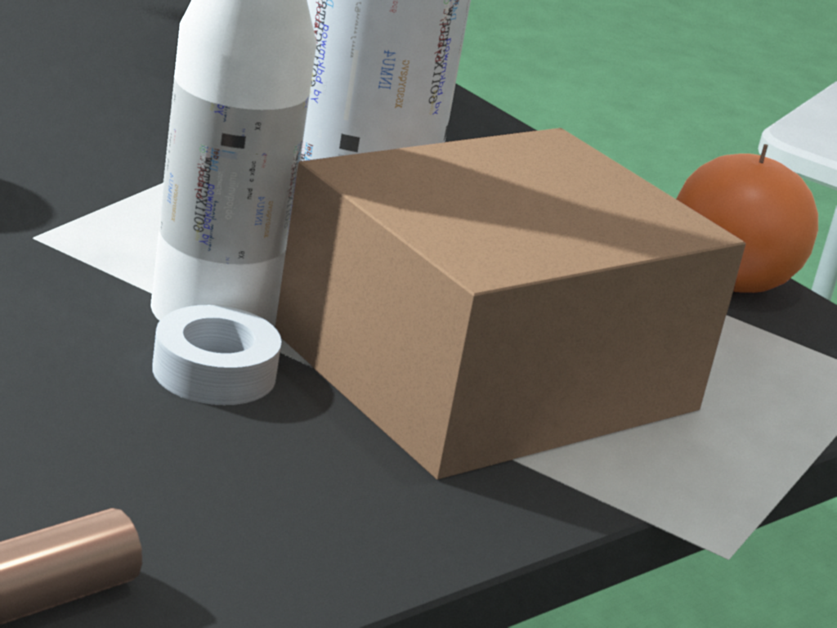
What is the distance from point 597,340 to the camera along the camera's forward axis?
75.4 cm

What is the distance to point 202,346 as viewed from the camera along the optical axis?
79.4 cm

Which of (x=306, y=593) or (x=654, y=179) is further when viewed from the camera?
(x=654, y=179)

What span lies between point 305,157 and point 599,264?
219 mm

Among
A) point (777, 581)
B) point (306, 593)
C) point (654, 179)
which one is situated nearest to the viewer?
point (306, 593)

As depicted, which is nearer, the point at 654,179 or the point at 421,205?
the point at 421,205

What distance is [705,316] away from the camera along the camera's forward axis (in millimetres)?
792

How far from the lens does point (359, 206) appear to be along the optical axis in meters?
0.750

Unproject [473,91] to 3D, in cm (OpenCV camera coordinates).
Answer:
(10.0, -40.2, 319.5)

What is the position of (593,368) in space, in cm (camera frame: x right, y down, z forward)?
(7.5, 2.3, 76.1)

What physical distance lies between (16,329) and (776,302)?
40.3cm

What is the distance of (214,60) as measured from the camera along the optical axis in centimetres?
74.7

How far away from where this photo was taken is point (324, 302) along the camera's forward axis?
0.783 m

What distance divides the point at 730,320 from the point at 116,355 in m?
0.324

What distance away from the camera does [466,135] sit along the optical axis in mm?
1083

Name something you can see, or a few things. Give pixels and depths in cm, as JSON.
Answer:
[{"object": "box", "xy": [502, 294], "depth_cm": 70.4}]

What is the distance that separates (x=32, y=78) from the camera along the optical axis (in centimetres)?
105.1

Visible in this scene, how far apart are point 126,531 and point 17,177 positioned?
13.82 inches
